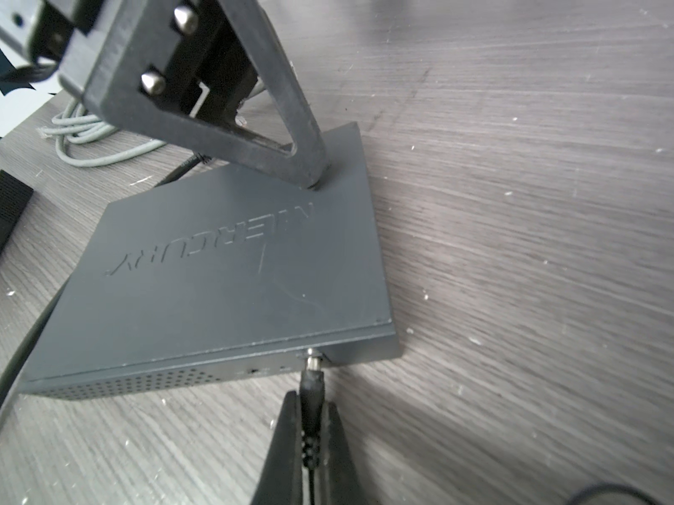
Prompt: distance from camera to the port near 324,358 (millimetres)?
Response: 98

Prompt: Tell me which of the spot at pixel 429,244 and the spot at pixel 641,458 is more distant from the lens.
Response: spot at pixel 429,244

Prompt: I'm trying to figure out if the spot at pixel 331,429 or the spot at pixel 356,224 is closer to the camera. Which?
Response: spot at pixel 331,429

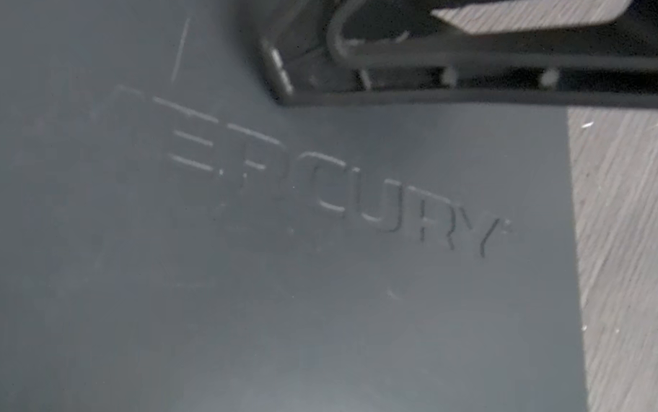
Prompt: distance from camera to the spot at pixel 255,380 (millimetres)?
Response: 86

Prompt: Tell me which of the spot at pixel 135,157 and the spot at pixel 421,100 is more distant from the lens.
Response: spot at pixel 421,100

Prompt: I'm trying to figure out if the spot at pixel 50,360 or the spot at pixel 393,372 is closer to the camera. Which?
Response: spot at pixel 50,360

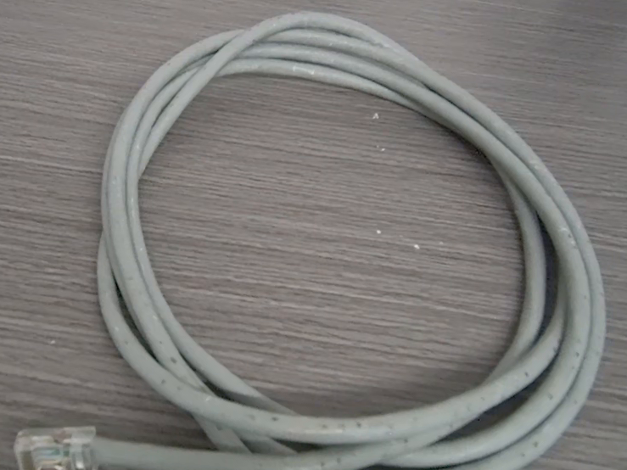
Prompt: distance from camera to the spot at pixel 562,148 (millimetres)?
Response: 302

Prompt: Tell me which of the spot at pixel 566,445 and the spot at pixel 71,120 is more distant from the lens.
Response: spot at pixel 71,120

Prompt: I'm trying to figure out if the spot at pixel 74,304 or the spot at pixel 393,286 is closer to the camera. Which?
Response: spot at pixel 74,304

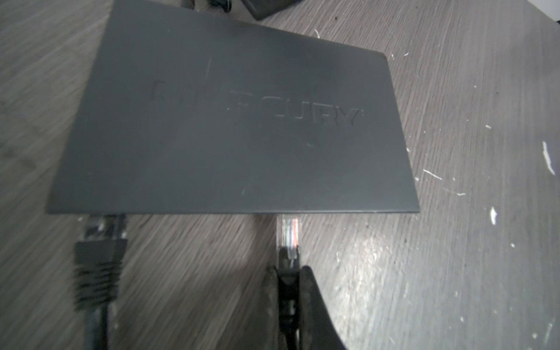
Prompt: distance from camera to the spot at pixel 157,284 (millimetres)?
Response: 88

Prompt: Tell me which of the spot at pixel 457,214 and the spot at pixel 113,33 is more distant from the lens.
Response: spot at pixel 457,214

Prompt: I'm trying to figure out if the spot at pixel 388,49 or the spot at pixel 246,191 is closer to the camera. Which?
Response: spot at pixel 246,191

